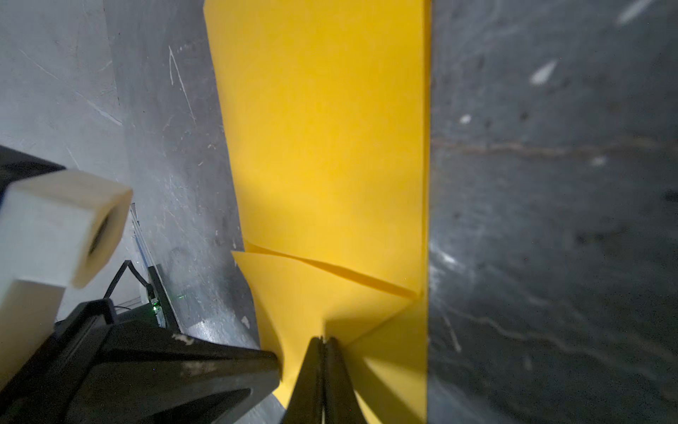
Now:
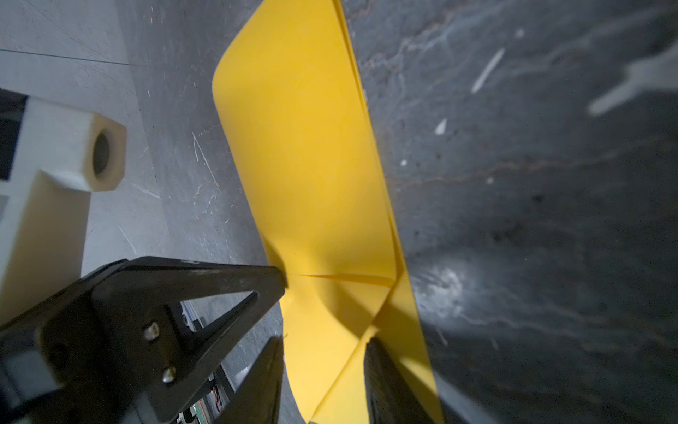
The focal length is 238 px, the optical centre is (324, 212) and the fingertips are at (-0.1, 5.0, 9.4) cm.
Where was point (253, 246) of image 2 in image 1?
[230, 197]
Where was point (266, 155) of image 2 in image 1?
[264, 85]
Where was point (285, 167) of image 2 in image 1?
[289, 105]
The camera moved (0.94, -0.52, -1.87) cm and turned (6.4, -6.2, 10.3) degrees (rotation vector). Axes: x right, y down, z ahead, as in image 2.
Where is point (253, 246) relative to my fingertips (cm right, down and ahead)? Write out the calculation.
In image 1: (230, 197)
Lens distortion: small
Without the rotation = (230, 197) rotated by (-6.4, 6.2, -10.3) degrees = (260, 238)
Shift in y = 238 − 246 = -8 px, too small to triangulate
Depth by eye ≈ 16.6 cm
Right of the camera ≈ -4.9 cm
Down from the camera ≈ 2.2 cm
From the fingertips = (right, down, depth) − fingertips = (-4.9, 2.2, 16.6) − (-0.1, 5.0, 9.4) = (-4.8, -2.8, 7.2) cm
Is that point where the fingertips would close? no
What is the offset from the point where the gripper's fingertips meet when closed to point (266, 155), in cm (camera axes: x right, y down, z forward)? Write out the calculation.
In image 1: (264, 85)
Lens distortion: small, but non-square pixels can throw off triangulation
Depth by eye ≈ 12.1 cm
Right of the camera ≈ -3.0 cm
Down from the camera ≈ -2.7 cm
From the fingertips = (right, down, depth) − fingertips = (-3.0, -2.7, 12.1) − (-0.1, 5.0, 9.4) = (-2.9, -7.7, 2.7) cm
Is that point where the fingertips would close? no
